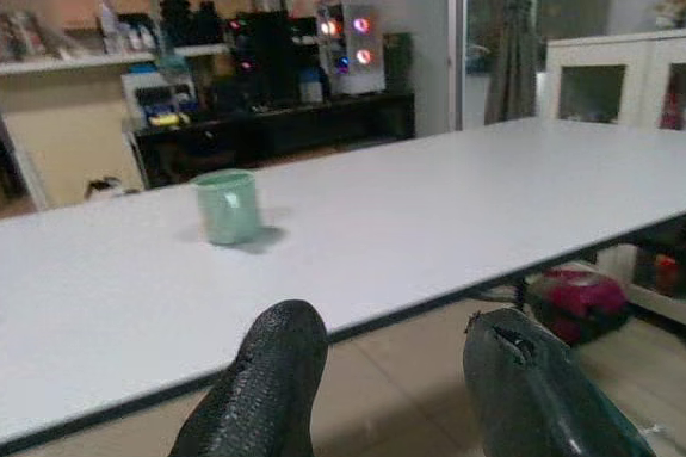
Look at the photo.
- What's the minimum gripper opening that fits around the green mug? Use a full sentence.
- Measured across, the green mug comes to 0.073 m.
